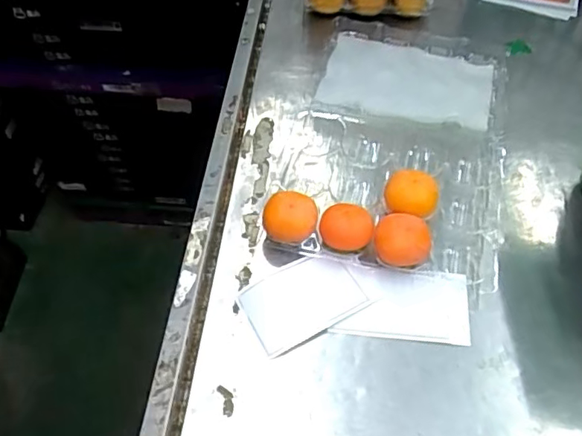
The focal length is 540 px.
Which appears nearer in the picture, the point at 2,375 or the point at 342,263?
the point at 342,263

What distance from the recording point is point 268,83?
66.9 cm

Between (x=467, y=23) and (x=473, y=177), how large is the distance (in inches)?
13.90

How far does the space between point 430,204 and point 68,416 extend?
3.782ft

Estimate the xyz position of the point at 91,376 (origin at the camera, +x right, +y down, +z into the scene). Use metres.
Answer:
(-0.477, 0.380, 1.299)

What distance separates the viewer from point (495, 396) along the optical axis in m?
0.443

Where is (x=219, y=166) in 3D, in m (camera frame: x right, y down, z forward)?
(-0.073, -0.053, 0.556)

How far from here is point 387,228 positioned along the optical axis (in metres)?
0.488

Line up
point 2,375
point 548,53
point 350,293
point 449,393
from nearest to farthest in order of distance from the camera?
1. point 449,393
2. point 350,293
3. point 548,53
4. point 2,375

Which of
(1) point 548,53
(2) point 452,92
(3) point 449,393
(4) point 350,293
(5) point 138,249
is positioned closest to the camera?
(3) point 449,393

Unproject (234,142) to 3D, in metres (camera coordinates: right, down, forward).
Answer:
(-0.062, -0.084, 0.604)

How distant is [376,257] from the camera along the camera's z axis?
501 millimetres

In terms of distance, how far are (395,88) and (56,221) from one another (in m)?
1.255

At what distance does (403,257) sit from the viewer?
0.483 metres

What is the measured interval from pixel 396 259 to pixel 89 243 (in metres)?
1.246

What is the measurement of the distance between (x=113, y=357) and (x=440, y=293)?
39.90 inches

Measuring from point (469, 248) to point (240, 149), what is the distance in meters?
0.261

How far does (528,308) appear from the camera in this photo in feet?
1.590

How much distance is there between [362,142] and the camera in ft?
1.938

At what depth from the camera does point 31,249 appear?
5.075 ft

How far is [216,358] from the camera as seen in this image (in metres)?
0.466

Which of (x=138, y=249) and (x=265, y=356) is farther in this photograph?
(x=138, y=249)
